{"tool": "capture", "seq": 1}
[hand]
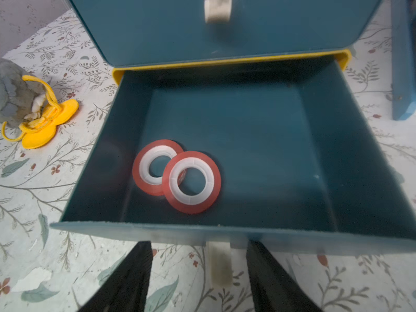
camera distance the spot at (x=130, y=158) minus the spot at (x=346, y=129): 0.042 metres
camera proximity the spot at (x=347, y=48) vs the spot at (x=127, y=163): the spot at (x=347, y=48)
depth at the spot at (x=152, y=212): 0.159 metres
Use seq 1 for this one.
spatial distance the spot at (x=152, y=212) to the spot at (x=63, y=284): 0.085 metres
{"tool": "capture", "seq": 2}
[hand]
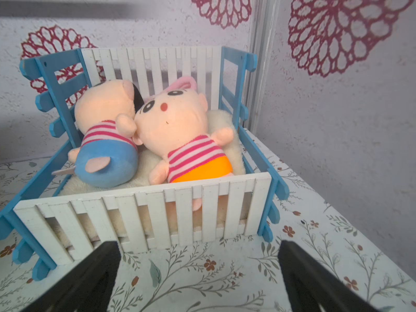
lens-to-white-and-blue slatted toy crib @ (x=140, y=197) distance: 0.187 metres
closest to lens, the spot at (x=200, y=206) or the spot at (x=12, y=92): the spot at (x=200, y=206)
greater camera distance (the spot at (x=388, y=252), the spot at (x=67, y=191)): the spot at (x=388, y=252)
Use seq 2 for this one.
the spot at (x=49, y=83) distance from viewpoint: 0.224 metres
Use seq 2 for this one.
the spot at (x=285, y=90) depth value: 0.417 metres
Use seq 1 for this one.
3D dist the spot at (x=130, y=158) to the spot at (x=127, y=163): 0.006 metres
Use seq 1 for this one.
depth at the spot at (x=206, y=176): 0.163 metres
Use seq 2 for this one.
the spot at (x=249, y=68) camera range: 0.254 metres
